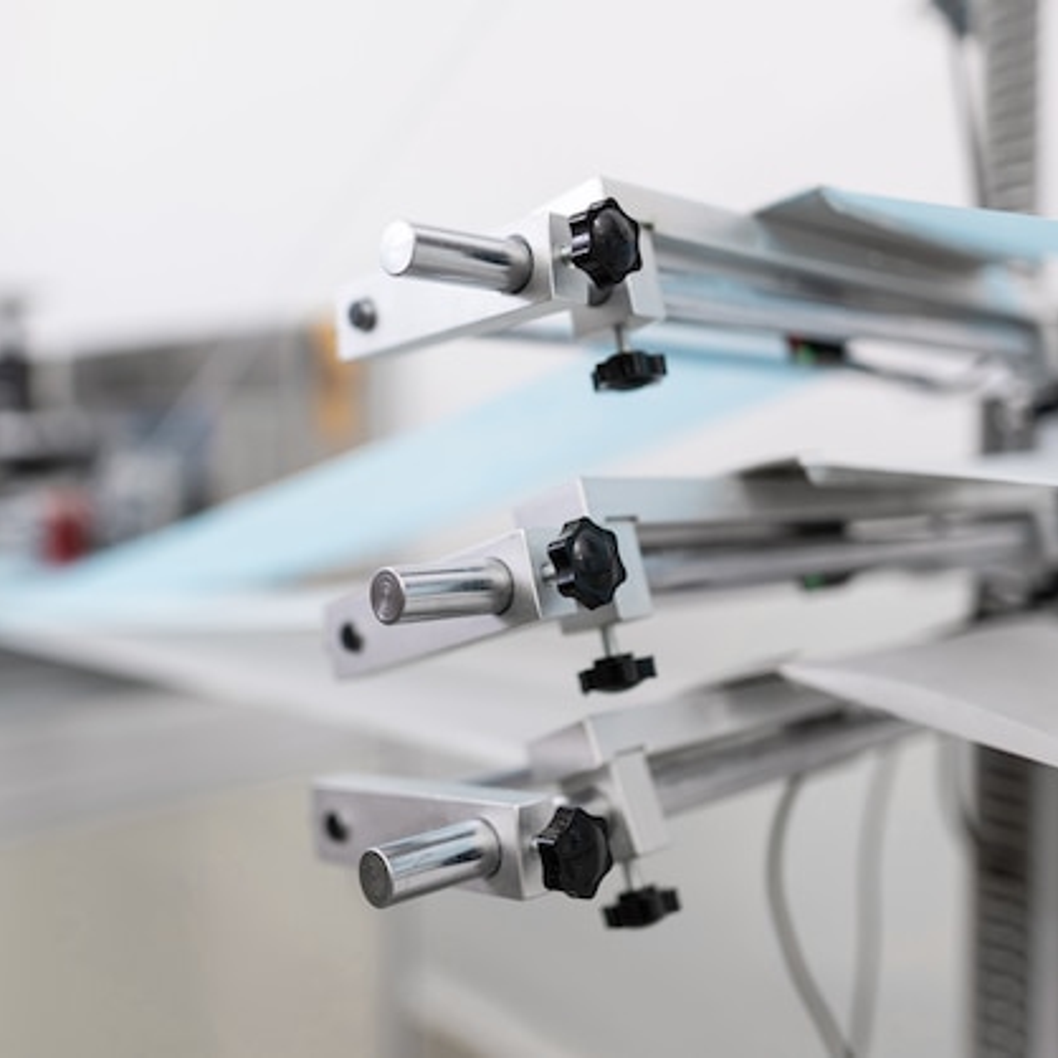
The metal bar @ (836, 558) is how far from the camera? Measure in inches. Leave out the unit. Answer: 23.6
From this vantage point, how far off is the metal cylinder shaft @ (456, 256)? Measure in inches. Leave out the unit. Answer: 18.1
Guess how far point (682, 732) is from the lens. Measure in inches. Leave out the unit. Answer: 21.1
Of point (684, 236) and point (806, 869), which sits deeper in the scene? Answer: point (806, 869)
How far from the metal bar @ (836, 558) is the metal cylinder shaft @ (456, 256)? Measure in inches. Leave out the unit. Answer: 8.8
